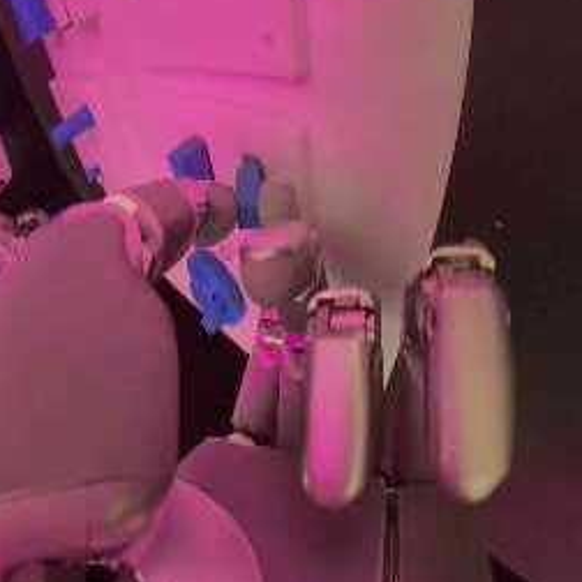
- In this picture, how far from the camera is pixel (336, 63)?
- The depth is 3.5 inches.
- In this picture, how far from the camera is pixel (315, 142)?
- The depth is 4.4 inches.
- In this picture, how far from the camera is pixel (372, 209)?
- The depth is 4.5 inches.
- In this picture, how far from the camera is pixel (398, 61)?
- The depth is 3.1 inches.
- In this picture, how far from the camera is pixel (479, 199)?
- The depth is 3.5 inches.
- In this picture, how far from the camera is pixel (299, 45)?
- The depth is 3.4 inches.
